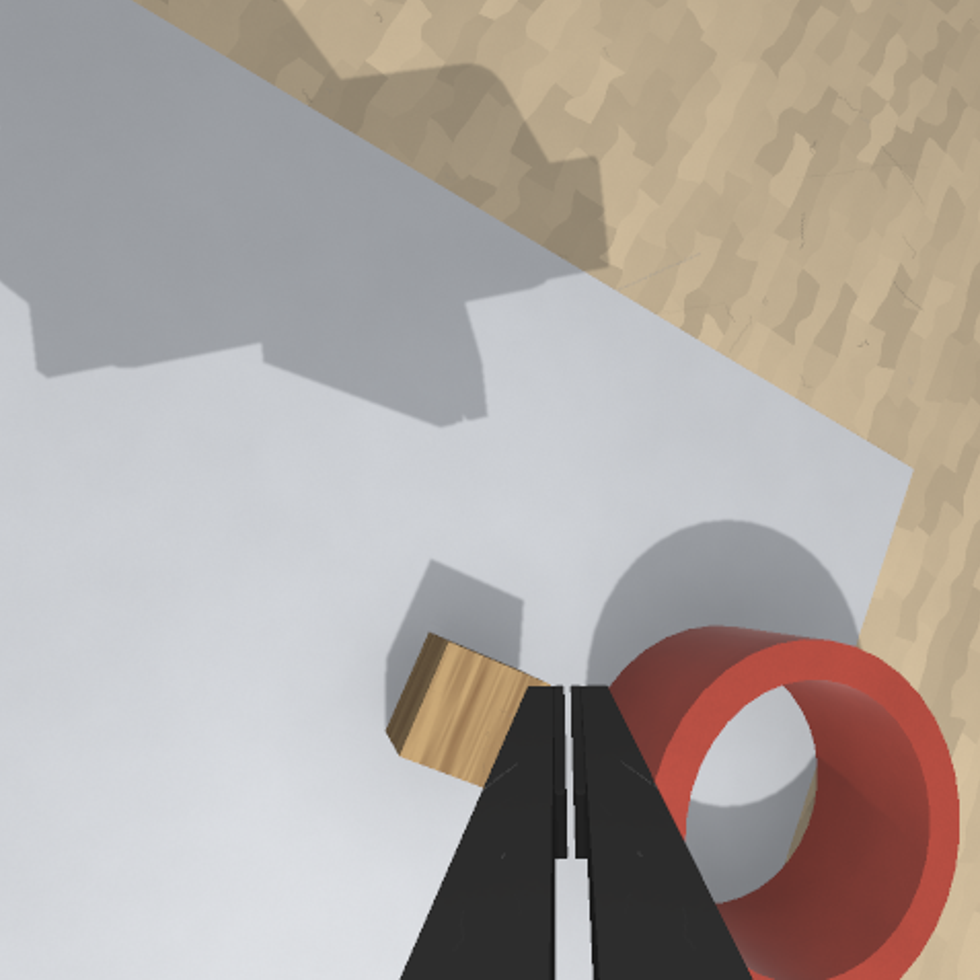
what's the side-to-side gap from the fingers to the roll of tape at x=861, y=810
right: 9.3 cm

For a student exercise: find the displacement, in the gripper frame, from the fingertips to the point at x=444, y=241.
left: 3.7 cm, up: 8.0 cm and forward: 13.1 cm

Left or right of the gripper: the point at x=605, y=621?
right

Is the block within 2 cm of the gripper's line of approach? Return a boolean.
false

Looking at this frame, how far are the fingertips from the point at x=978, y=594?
22.3 cm

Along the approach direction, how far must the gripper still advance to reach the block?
5.4 cm

